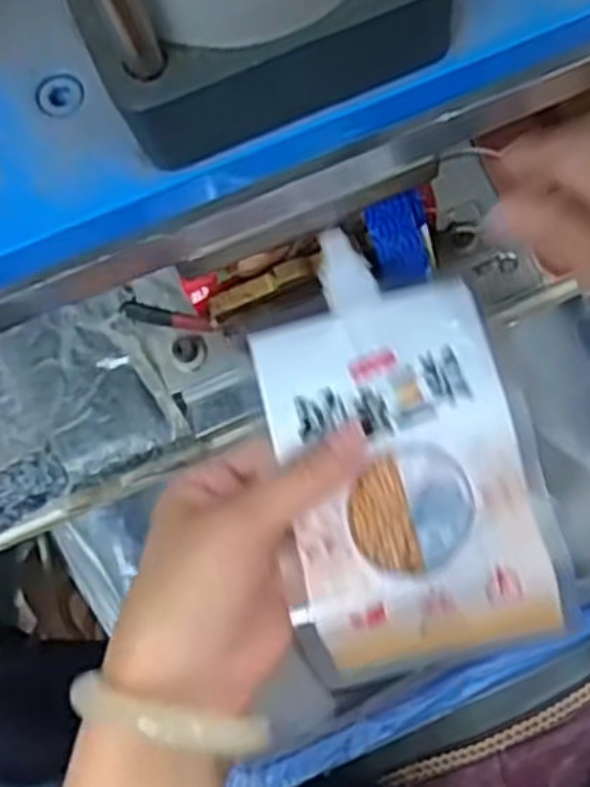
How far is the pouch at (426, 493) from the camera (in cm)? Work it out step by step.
Opposite edges: (336, 229), (444, 660)
Physical size ≈ 17.8 cm
Apparent size = sqrt((444 - 336)^2 + (660 - 229)^2) = 444 px
Focal length ≈ 920 px
Distance = focal length * physical size / apparent size = 920 * 17.8 / 444 = 36.9 cm
